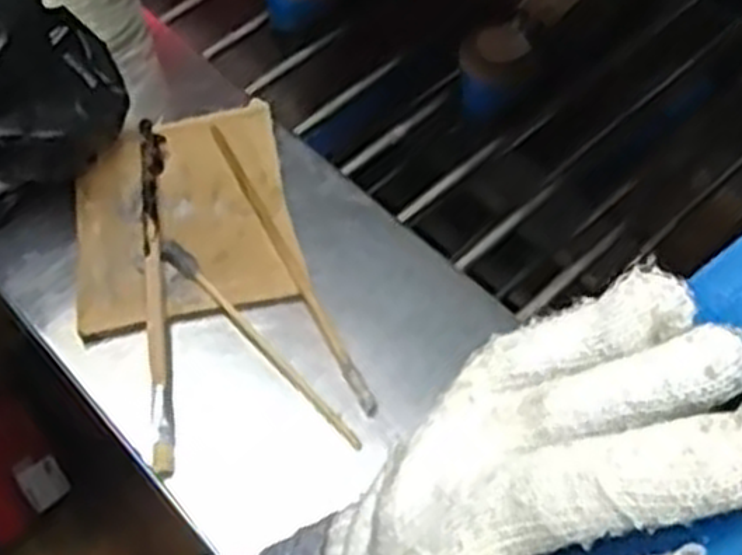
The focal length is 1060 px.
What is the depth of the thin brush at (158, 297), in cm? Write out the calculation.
Edge pixels: (151, 120), (163, 479)
Actual size across the view: about 24.4 cm
Size in pixels = sqrt((163 - 151)^2 + (479 - 120)^2) = 359 px
Distance from the camera = focal length * actual size / size in pixels = 1060 * 24.4 / 359 = 72.0 cm
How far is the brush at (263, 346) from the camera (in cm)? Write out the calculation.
Edge pixels: (162, 242), (360, 439)
Actual size across the view: about 18.5 cm
Size in pixels = sqrt((360 - 162)^2 + (439 - 242)^2) = 279 px
Distance from the camera = focal length * actual size / size in pixels = 1060 * 18.5 / 279 = 70.3 cm
